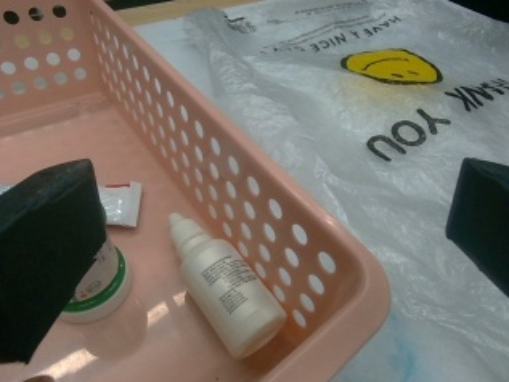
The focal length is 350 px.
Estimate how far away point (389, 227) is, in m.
0.23
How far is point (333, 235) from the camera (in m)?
0.12
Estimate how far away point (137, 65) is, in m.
0.21
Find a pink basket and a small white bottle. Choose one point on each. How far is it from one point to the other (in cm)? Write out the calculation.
Pink basket: at (74, 95), depth ≈ 28.1 cm
Small white bottle: at (243, 310), depth ≈ 15.1 cm
Difference in the image plane ≈ 19.3 cm
Depth difference = 28.1 − 15.1 = 13.0 cm
Total distance = √(difference in the image plane² + depth difference²) = √(19.3² + 13.0²) = 23.3 cm
